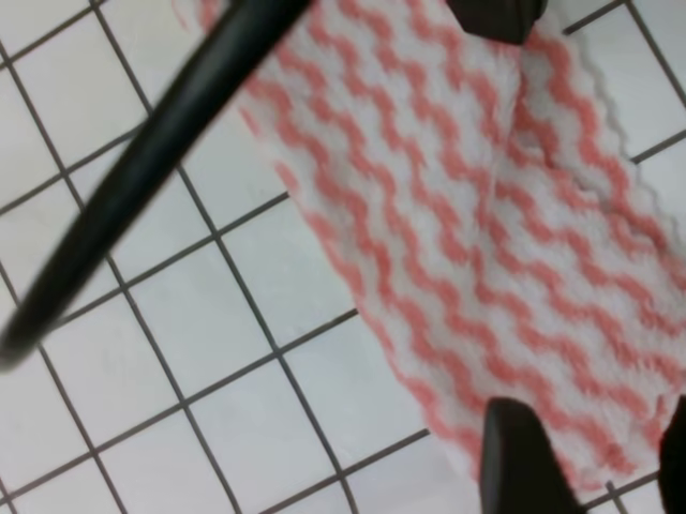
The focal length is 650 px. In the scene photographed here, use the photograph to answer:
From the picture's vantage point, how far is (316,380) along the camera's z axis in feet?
0.774

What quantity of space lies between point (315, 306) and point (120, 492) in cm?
10.4

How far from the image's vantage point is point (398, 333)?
22.8cm

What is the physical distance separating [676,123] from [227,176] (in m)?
0.153

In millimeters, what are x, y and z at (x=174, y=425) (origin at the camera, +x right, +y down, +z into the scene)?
(-59, 56, 244)

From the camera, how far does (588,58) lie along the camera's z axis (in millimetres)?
218

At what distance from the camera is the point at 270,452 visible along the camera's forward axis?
23.9 centimetres

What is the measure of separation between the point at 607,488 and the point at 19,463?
21.7cm

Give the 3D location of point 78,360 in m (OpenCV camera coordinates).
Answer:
(-0.096, 0.032, 0.249)

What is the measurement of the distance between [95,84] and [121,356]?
0.101 metres

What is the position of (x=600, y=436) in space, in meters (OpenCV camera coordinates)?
(0.090, 0.054, 0.220)

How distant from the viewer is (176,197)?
24.0 centimetres

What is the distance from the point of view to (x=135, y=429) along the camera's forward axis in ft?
0.811

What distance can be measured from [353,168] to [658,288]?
0.356 feet

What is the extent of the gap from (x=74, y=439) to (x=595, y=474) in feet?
0.622

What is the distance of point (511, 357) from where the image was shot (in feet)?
0.730

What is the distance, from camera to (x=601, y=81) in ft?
0.713

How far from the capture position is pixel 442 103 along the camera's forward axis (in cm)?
22.0
